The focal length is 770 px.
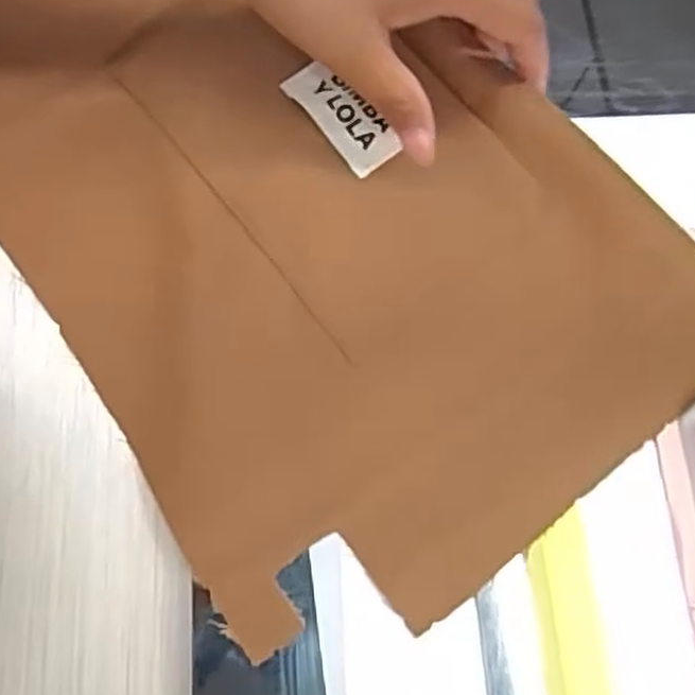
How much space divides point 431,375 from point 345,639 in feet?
0.33

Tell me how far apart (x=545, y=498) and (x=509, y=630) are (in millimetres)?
48

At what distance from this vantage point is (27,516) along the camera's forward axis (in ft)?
0.97

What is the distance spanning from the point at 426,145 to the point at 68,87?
0.540 ft

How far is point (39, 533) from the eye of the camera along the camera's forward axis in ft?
0.97

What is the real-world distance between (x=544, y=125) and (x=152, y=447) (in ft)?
0.67

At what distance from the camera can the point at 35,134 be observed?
32.4 centimetres

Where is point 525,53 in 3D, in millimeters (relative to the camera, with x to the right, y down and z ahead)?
(70, -116, 297)

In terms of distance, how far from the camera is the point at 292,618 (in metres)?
0.28

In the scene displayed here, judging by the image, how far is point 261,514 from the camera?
0.30 metres

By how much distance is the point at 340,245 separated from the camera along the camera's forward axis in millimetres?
312

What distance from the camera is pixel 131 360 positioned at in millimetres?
309

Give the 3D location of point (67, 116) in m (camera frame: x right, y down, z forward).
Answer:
(-0.126, -0.104, 0.325)

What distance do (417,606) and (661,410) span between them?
0.12 m

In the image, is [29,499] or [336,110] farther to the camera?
[336,110]

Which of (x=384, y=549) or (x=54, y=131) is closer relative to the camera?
(x=384, y=549)

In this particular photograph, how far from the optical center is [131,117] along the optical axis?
32.1 centimetres

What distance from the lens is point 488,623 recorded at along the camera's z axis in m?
0.29

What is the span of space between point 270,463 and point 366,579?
54 mm

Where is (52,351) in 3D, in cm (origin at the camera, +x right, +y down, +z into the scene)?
(-12.3, 0.1, 31.0)
